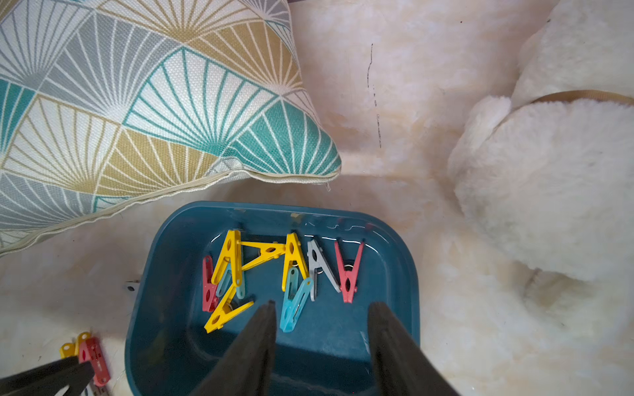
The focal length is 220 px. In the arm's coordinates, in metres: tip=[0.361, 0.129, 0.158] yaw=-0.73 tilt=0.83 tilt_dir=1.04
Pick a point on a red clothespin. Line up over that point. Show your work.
Red clothespin: at (210, 299)
Where the gripper would land: (348, 298)
Gap right in the picture: about -0.155 m
Gap up in the picture: about -0.004 m
Picture right, in the arm's axes = (cos(yaw), sin(yaw)) = (cos(-0.73), sin(-0.73)) = (0.745, -0.667)
Picture up, in the arm's axes = (-sin(yaw), cos(yaw)) = (0.667, 0.745)
Move = gap right * picture right + gap up * picture up = -0.155 * (0.745, -0.667) + (-0.004) * (0.667, 0.745) = (-0.118, 0.100) m
Target = tip + move = (0.361, 0.129) + (-0.118, 0.100) = (0.243, 0.229) m
Length of the move = sqrt((-0.118)^2 + 0.100^2) = 0.155 m
Already lined up (within 0.02 m)? 0.155 >= 0.02, so no
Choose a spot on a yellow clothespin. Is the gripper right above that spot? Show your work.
Yellow clothespin: at (294, 256)
Where the gripper would land: (348, 298)
Gap right in the picture: about -0.057 m
Gap up in the picture: about 0.038 m
Picture right, in the arm's axes = (cos(yaw), sin(yaw)) = (cos(-0.73), sin(-0.73)) = (0.745, -0.667)
Picture up, in the arm's axes = (-sin(yaw), cos(yaw)) = (0.667, 0.745)
Move = gap right * picture right + gap up * picture up = -0.057 * (0.745, -0.667) + 0.038 * (0.667, 0.745) = (-0.017, 0.066) m
Target = tip + move = (0.361, 0.129) + (-0.017, 0.066) = (0.344, 0.195) m
Length of the move = sqrt((-0.017)^2 + 0.066^2) = 0.068 m
Lined up (within 0.02 m)? 0.068 >= 0.02, so no
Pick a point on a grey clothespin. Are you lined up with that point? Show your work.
Grey clothespin: at (318, 263)
Where the gripper would land: (348, 298)
Gap right in the picture: about -0.031 m
Gap up in the picture: about 0.031 m
Picture right, in the arm's axes = (cos(yaw), sin(yaw)) = (cos(-0.73), sin(-0.73)) = (0.745, -0.667)
Picture up, in the arm's axes = (-sin(yaw), cos(yaw)) = (0.667, 0.745)
Move = gap right * picture right + gap up * picture up = -0.031 * (0.745, -0.667) + 0.031 * (0.667, 0.745) = (-0.002, 0.044) m
Target = tip + move = (0.361, 0.129) + (-0.002, 0.044) = (0.359, 0.173) m
Length of the move = sqrt((-0.002)^2 + 0.044^2) = 0.044 m
Lined up (within 0.02 m)? 0.044 >= 0.02, so no
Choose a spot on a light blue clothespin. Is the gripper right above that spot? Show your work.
Light blue clothespin: at (294, 304)
Where the gripper would land: (348, 298)
Gap right in the picture: about -0.055 m
Gap up in the picture: about -0.006 m
Picture right, in the arm's axes = (cos(yaw), sin(yaw)) = (cos(-0.73), sin(-0.73)) = (0.745, -0.667)
Picture up, in the arm's axes = (-sin(yaw), cos(yaw)) = (0.667, 0.745)
Move = gap right * picture right + gap up * picture up = -0.055 * (0.745, -0.667) + (-0.006) * (0.667, 0.745) = (-0.045, 0.032) m
Target = tip + move = (0.361, 0.129) + (-0.045, 0.032) = (0.316, 0.161) m
Length of the move = sqrt((-0.045)^2 + 0.032^2) = 0.055 m
Lined up (within 0.02 m)? 0.055 >= 0.02, so no
